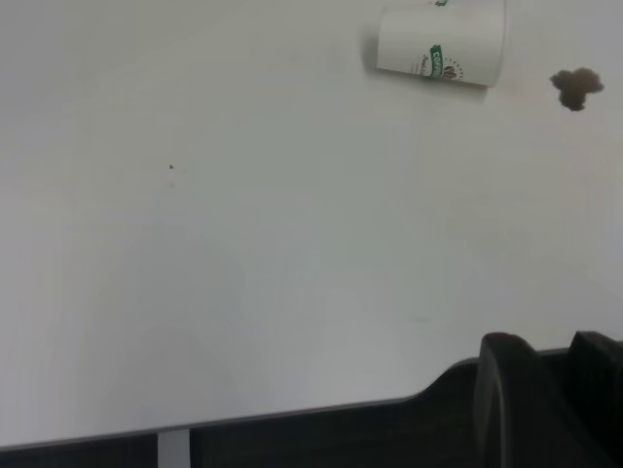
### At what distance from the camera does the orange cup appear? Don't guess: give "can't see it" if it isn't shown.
can't see it

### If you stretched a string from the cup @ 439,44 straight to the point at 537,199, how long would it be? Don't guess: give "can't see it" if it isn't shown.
About 17.6 centimetres

